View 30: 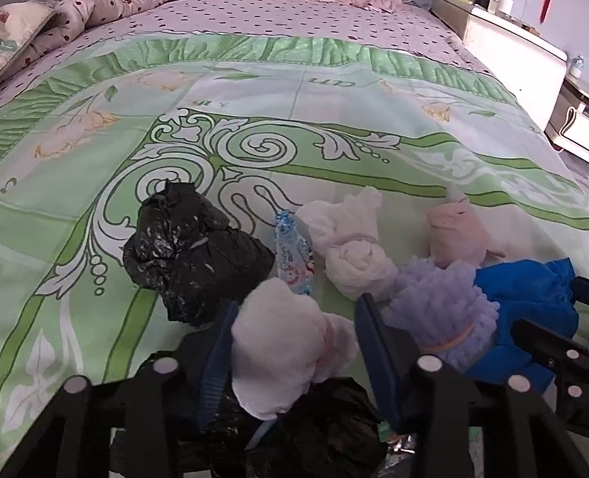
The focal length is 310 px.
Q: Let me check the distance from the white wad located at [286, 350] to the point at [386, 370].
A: The white wad located at [286, 350] and the point at [386, 370] sit about 3.3cm from each other.
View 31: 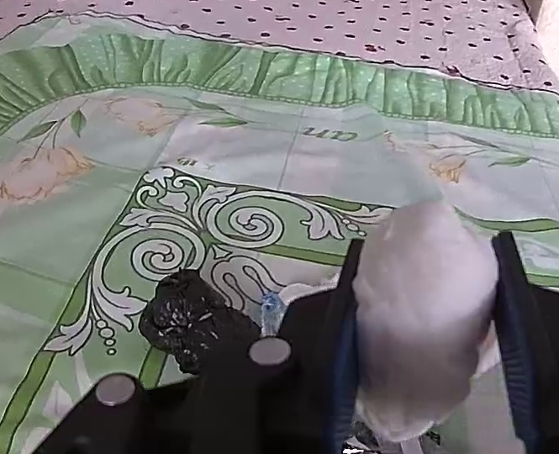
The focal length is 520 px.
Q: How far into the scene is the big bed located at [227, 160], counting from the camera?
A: From where the picture was taken, the big bed located at [227, 160] is about 58.0cm away.
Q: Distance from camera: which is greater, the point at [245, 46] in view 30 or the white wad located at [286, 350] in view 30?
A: Measured from the camera, the farther of the point at [245, 46] in view 30 and the white wad located at [286, 350] in view 30 is the point at [245, 46] in view 30.
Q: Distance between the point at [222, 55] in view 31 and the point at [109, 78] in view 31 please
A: The estimated distance from the point at [109, 78] in view 31 to the point at [222, 55] in view 31 is 18.9cm.
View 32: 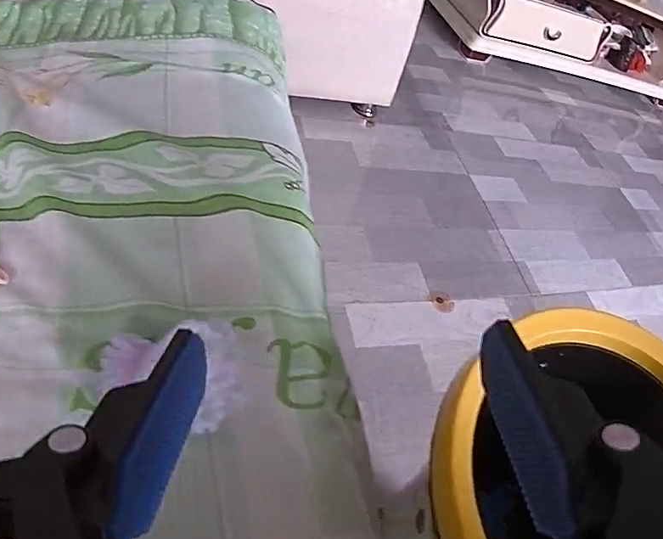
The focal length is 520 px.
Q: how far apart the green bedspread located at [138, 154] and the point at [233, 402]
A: Taking depth into account, the green bedspread located at [138, 154] and the point at [233, 402] are 22.7cm apart.
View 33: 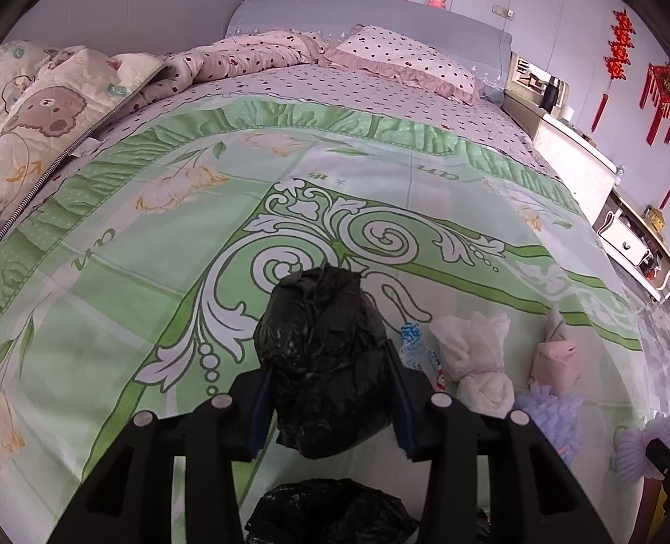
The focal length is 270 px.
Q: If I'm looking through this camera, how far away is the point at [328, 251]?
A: From the look of it, the point at [328, 251] is 22.9cm from the camera.
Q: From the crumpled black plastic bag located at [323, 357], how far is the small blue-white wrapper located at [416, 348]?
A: The small blue-white wrapper located at [416, 348] lies at a distance from the crumpled black plastic bag located at [323, 357] of about 9.4cm.
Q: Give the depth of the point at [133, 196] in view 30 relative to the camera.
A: Looking through the camera, the point at [133, 196] in view 30 is about 23.5cm away.
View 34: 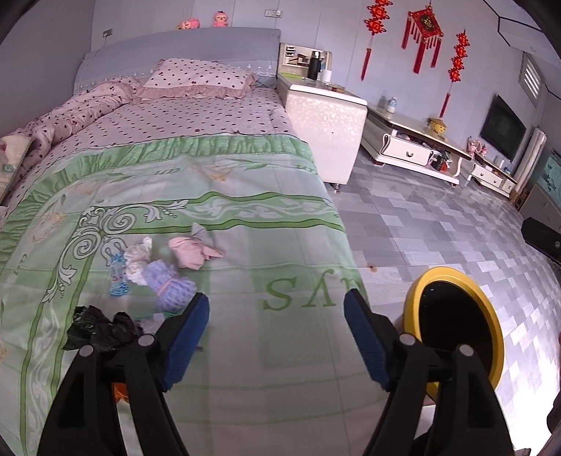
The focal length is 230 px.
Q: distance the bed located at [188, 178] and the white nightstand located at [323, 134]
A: Straight-line distance, the bed located at [188, 178] to the white nightstand located at [323, 134]: 89.8cm.
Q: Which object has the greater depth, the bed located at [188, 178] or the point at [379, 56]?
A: In this photo, of the bed located at [188, 178] and the point at [379, 56], the more distant one is the point at [379, 56].
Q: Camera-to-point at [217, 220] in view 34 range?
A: The camera's distance to the point at [217, 220] in view 34 comes out to 38.9cm.
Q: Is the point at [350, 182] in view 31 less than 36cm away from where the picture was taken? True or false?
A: false
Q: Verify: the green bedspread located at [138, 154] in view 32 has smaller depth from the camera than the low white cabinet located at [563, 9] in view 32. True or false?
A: true
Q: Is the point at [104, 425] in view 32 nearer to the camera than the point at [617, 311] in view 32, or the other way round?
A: Of the point at [617, 311] in view 32 and the point at [104, 425] in view 32, the camera is closer to the point at [104, 425] in view 32.
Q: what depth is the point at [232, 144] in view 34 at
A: The point at [232, 144] in view 34 appears at a camera distance of 63.2cm.
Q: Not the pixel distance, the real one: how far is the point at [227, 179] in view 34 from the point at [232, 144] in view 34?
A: Measured point to point, the point at [227, 179] in view 34 and the point at [232, 144] in view 34 are 20.6cm apart.
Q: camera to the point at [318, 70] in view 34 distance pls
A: The point at [318, 70] in view 34 has a depth from the camera of 147.8cm.
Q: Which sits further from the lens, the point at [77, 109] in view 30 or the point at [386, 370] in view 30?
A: Of the pair the point at [386, 370] in view 30 and the point at [77, 109] in view 30, the one farther out is the point at [77, 109] in view 30.
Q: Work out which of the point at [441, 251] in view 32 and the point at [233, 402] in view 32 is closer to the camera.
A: When the point at [441, 251] in view 32 and the point at [233, 402] in view 32 are compared by distance to the camera, the closer is the point at [233, 402] in view 32.
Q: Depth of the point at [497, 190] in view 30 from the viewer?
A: The point at [497, 190] in view 30 lies at roughly 25.8cm from the camera.
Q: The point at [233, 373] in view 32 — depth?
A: The camera sees the point at [233, 373] in view 32 at a depth of 30.0cm.
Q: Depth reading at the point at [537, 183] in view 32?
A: The point at [537, 183] in view 32 lies at roughly 139.4cm from the camera.
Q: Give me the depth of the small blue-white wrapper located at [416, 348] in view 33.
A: Measured from the camera, the small blue-white wrapper located at [416, 348] in view 33 is 16.4cm away.
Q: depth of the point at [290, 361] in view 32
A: The picture puts the point at [290, 361] in view 32 at a depth of 31.9cm.
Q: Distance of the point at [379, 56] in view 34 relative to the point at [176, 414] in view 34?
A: Measured in 3D, the distance from the point at [176, 414] in view 34 to the point at [379, 56] in view 34 is 275.2cm.
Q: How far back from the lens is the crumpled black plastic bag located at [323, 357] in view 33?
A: The distance from the camera to the crumpled black plastic bag located at [323, 357] in view 33 is 9.2cm.
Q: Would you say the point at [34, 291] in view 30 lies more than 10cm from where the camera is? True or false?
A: true
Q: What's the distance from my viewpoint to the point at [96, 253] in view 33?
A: The point at [96, 253] in view 33 has a depth from the camera of 19.2cm.
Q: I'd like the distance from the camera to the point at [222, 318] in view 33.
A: From the look of it, the point at [222, 318] in view 33 is 17.5cm from the camera.
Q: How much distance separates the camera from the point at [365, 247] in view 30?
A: The z-distance from the camera to the point at [365, 247] in view 30 is 17.4cm.
